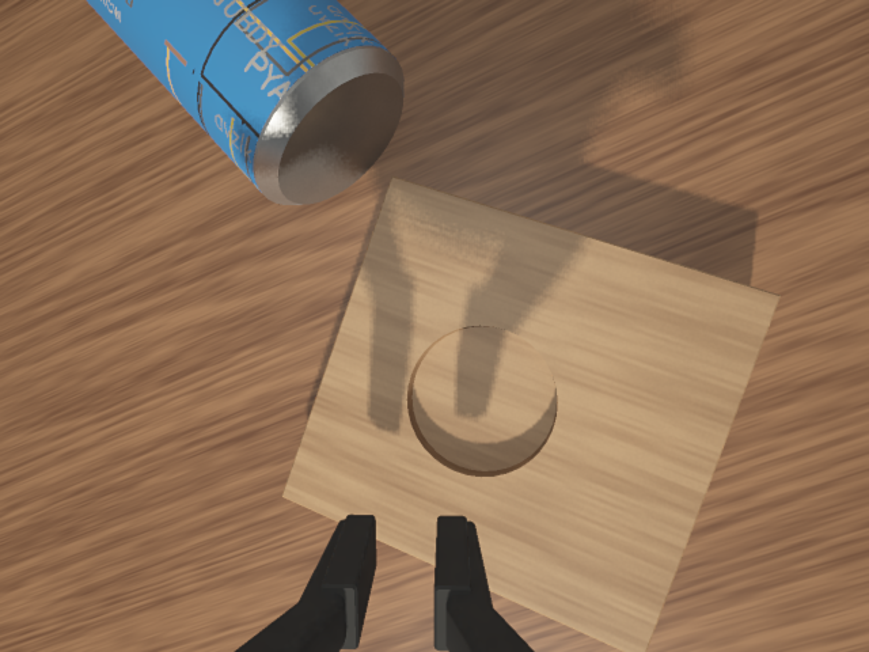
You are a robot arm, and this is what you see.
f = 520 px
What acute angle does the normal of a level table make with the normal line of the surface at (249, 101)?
about 20°

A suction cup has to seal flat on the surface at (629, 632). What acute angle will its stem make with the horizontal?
about 90°

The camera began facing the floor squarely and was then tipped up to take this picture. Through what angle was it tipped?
about 11°

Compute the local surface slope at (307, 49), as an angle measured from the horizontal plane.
about 20°

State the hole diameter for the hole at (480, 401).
about 0.042 meters

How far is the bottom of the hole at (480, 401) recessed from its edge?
about 0.007 meters

